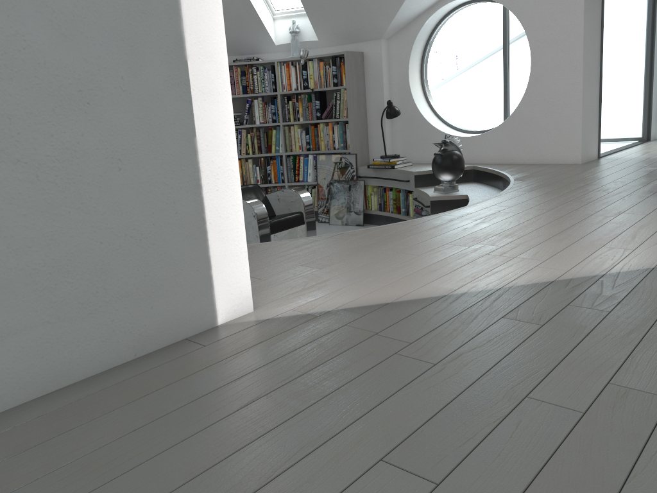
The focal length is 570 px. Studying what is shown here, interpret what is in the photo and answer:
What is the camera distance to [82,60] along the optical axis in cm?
151

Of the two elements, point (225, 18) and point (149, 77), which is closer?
point (149, 77)

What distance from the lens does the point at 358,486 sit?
1052mm

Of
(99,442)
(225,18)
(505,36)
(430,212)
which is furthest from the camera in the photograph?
(505,36)

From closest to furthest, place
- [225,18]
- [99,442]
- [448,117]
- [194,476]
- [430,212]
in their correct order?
[194,476]
[99,442]
[430,212]
[225,18]
[448,117]

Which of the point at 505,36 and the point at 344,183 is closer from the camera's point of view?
the point at 344,183

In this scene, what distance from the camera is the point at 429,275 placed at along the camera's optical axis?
7.60 feet

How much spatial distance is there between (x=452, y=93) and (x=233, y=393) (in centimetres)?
2604

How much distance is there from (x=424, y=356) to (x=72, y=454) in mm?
898

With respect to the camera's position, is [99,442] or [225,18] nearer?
[99,442]

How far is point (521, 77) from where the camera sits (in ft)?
132

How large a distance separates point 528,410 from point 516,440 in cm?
13

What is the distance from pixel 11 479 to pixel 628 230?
2.77 meters

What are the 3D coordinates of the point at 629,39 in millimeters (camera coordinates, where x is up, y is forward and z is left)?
(8740, 26183, -13868)

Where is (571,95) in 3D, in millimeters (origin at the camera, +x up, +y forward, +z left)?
(1307, 5547, -2369)

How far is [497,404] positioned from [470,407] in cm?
6

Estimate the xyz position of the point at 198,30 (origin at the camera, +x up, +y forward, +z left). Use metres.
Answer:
(0.62, 1.77, 0.41)

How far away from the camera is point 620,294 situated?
6.37 ft

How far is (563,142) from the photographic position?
18.6ft

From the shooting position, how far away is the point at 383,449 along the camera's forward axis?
1.16 metres

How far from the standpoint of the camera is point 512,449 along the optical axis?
44.5 inches

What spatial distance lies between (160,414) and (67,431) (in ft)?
0.69

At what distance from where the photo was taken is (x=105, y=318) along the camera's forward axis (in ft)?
5.32
